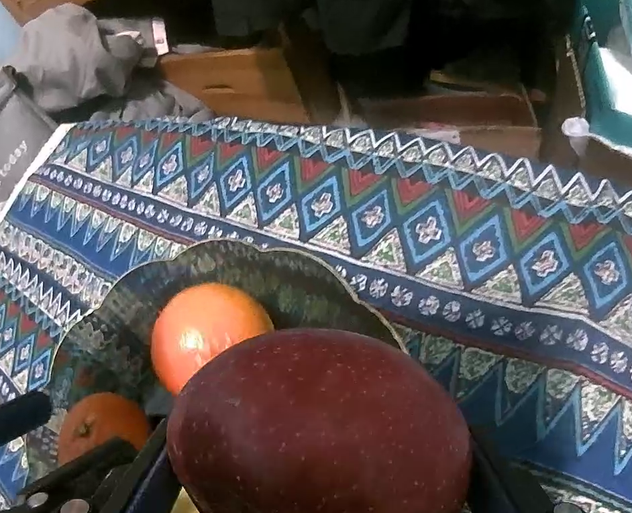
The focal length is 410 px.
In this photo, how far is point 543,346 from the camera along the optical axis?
0.18 meters

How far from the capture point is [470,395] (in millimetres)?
183

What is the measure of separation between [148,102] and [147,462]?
0.85 m

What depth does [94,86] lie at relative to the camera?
64.7 cm

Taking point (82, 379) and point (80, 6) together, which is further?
point (80, 6)

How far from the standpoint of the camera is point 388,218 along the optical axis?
0.25m

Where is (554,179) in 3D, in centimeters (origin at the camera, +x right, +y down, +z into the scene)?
(14.2, -5.2, 21.8)

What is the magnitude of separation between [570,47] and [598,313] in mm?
364

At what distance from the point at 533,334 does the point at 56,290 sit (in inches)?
14.91

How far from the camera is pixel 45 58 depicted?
569mm

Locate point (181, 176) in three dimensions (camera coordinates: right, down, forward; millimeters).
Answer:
(-109, -68, 324)

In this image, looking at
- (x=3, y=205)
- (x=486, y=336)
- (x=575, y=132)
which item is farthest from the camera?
(x=3, y=205)

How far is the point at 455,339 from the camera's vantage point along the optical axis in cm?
20.4

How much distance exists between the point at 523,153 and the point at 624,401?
0.46 meters

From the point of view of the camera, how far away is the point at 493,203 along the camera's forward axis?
0.23m

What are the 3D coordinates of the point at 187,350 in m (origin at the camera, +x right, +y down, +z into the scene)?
(-0.066, 0.047, 0.202)

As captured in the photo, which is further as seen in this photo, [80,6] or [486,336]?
[80,6]

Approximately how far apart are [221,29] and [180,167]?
324 millimetres

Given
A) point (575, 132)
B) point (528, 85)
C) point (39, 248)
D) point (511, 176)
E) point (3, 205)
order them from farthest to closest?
point (528, 85)
point (3, 205)
point (39, 248)
point (575, 132)
point (511, 176)

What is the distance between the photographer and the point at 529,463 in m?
0.15

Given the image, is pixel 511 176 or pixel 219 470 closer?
pixel 219 470

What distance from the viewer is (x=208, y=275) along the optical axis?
0.25 metres

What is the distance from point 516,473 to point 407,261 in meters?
0.17
